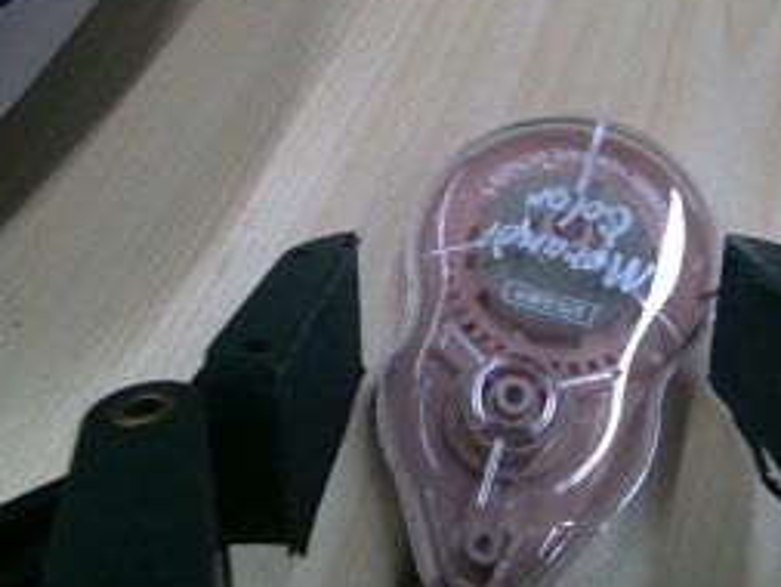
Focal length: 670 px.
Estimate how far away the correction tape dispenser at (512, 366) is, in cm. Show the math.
Actual size ≈ 3.7 cm
Opposite edges: (396, 343), (662, 396)
Size in the image = √((662 - 396)² + (396 - 343)²) = 271 px
Depth = focal length × actual size / size in the image = 670 × 3.7 / 271 = 9.1 cm
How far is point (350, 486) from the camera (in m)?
0.106
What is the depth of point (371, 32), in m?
0.154
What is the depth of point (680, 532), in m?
0.104
